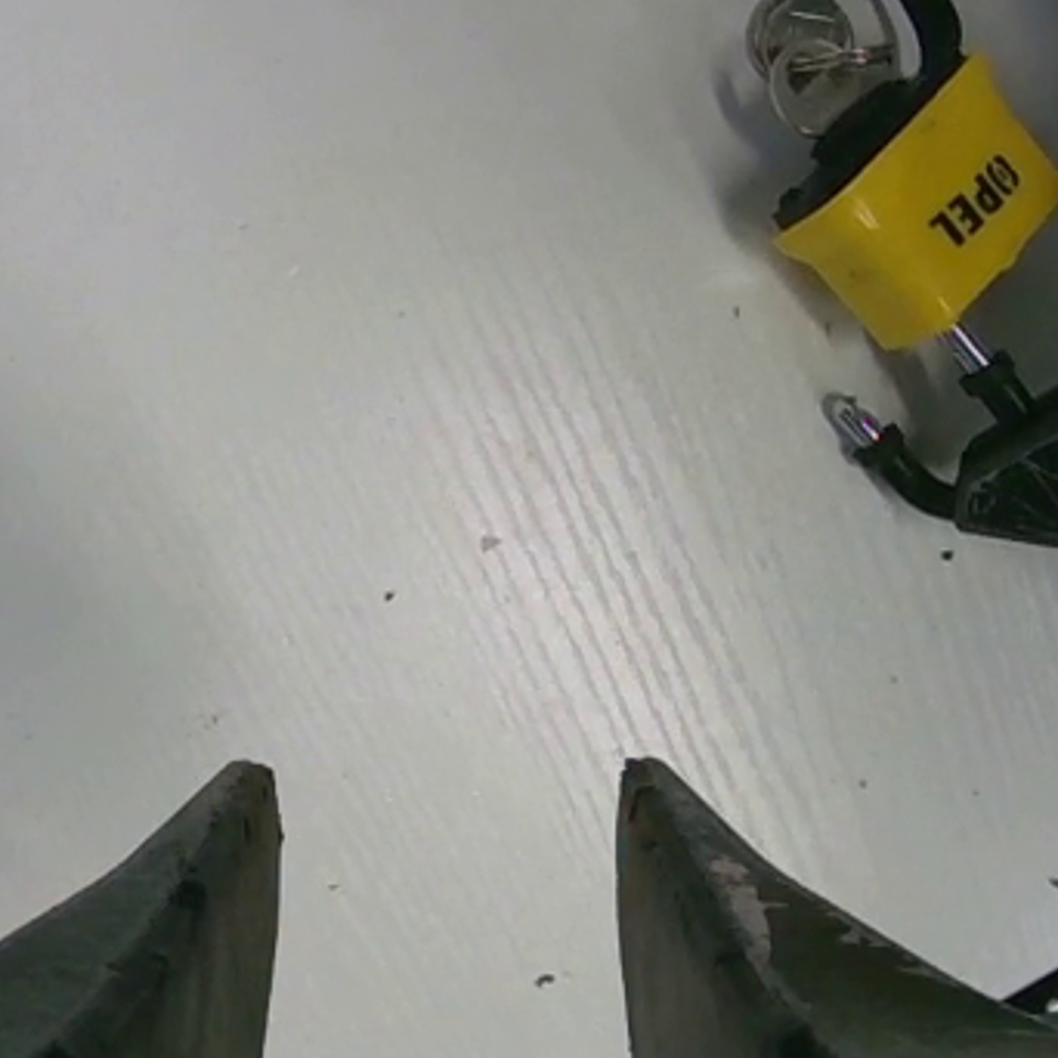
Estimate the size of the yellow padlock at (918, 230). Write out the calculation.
True size ≈ 4.5 cm
Edges: (846, 299), (1023, 131)
Apparent size = sqrt((1023 - 846)^2 + (299 - 131)^2) = 244 px
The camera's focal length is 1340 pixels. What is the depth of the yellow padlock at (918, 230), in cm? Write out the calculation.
Depth = focal length * true size / apparent size = 1340 * 4.5 / 244 = 24.7 cm
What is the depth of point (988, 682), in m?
0.298
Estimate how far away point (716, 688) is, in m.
0.284
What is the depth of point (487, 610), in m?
0.271
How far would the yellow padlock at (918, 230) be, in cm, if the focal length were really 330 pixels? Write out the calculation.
Depth = focal length * true size / apparent size = 330 * 4.5 / 244 = 6.1 cm
